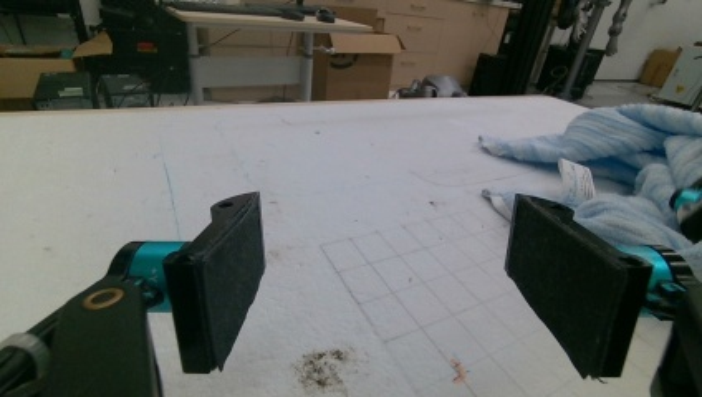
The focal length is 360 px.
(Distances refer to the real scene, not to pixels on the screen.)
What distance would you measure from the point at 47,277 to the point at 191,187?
0.325 feet

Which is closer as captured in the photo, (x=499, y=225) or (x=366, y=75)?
(x=499, y=225)

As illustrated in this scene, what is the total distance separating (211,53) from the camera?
1873 mm

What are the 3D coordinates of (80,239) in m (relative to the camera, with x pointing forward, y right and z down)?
(0.193, -0.147, 0.022)

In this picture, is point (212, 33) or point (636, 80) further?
point (636, 80)

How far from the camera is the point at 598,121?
0.33 metres

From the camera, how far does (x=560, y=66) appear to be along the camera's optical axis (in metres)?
3.10

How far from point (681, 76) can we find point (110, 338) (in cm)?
491.8

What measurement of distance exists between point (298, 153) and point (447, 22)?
2.70 m

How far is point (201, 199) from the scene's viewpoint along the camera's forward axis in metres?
0.24

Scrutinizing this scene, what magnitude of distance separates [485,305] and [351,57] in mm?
2334

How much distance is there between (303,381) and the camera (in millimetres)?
138

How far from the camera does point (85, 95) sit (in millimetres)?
1285

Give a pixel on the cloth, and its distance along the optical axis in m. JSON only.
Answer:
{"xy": [629, 141], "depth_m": 0.314}

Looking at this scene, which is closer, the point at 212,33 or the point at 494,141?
the point at 494,141

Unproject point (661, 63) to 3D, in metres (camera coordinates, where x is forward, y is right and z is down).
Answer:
(3.703, 3.219, -1.402)

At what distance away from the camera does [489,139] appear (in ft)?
1.26

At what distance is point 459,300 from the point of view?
0.18 metres
